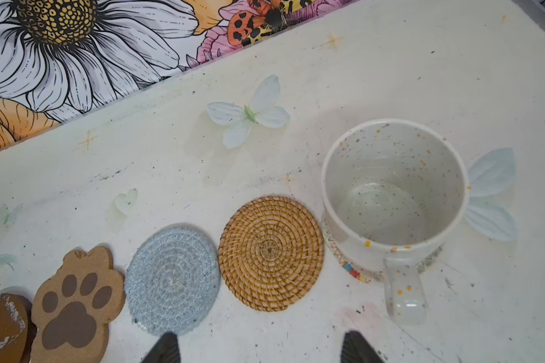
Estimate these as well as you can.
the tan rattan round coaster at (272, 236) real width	10.5 centimeters
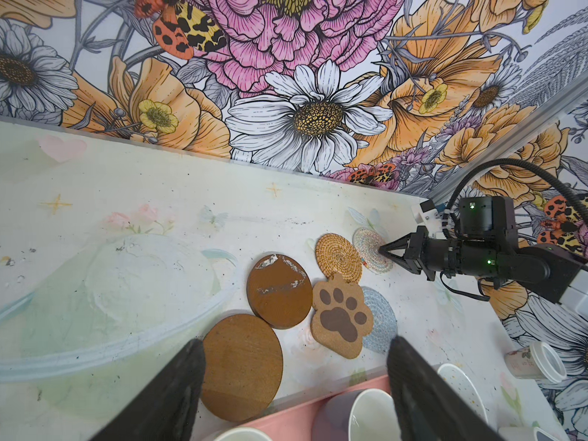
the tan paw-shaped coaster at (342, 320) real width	11.5 centimeters
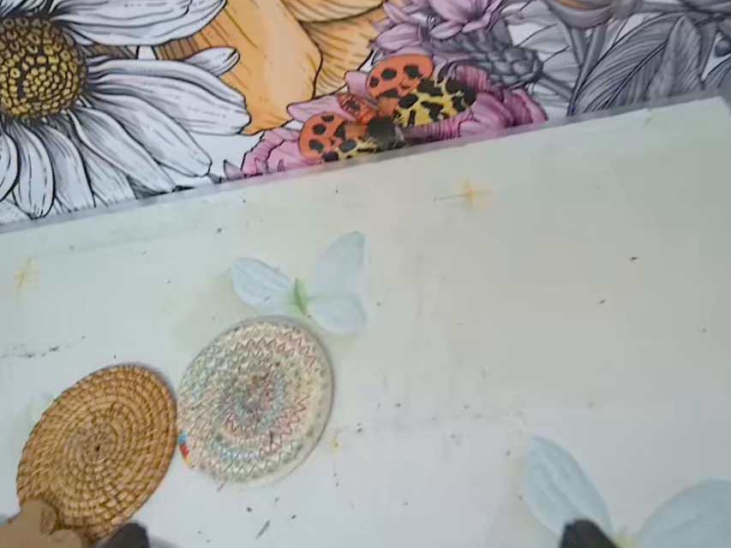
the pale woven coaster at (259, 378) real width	10.1 centimeters
